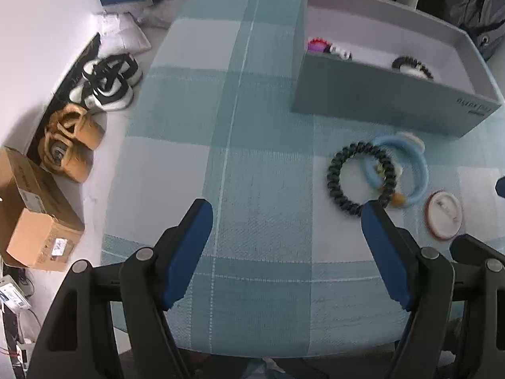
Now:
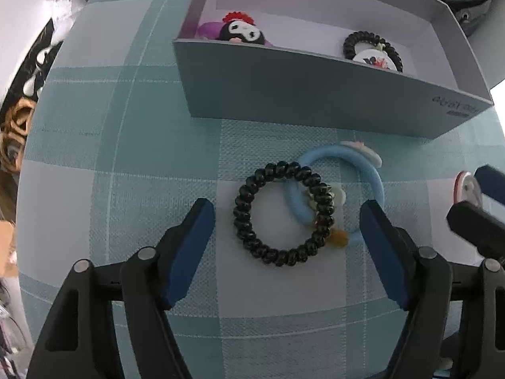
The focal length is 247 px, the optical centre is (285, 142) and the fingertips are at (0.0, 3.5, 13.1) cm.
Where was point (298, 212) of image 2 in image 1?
[371, 178]
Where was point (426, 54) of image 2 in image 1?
[451, 71]
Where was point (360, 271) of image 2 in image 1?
[413, 227]
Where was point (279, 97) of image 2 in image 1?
[359, 97]
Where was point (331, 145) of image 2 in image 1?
[389, 134]
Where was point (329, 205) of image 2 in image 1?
[393, 172]
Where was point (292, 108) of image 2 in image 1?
[365, 106]
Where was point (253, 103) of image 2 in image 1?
[340, 101]
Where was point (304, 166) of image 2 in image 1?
[375, 146]
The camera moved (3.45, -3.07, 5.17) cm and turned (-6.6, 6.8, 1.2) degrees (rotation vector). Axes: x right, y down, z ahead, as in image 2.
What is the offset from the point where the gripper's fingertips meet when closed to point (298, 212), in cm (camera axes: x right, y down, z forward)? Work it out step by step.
Match in image 1: (371, 178)
Lens distortion: small
Corrected for the turn = (371, 178) rotated by (6.6, -6.8, -1.2) degrees = (339, 147)
Shift in y = 147 - 212 = -65 px
Pixels from centre = 147 - 142 = 5 px
Depth = (focal length * move down - pixels from centre * move ahead) / shift = (247 * (-3.07) - 5 * 5.17) / (-65) = (-758.29 - 25.85) / (-65) = -784.14 / (-65) = 12.1 cm
Right of the camera = (x - centre x) * depth / focal length = (298 - 285) * 12.1 / 247 = 0.6 cm
Down from the camera = (y - centre y) * depth / focal length = (212 - 142) * 12.1 / 247 = 3.4 cm
From the fingertips = (right, down, depth) - fingertips = (0.6, 3.4, 12.1) - (0.0, 3.5, 13.1) = (0.6, -0.1, -1.0) cm
Between the fingers? yes
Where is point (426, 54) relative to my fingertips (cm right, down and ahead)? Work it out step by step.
Match in image 1: (451, 71)
Lens distortion: too large to triangulate
Depth by eye ~ 17.6 cm
Right of the camera ~ 12.0 cm
Down from the camera ~ -7.6 cm
From the fingertips = (right, down, depth) - fingertips = (12.0, -7.6, 17.6) - (0.0, 3.5, 13.1) = (12.0, -11.1, 4.5) cm
Between the fingers? no
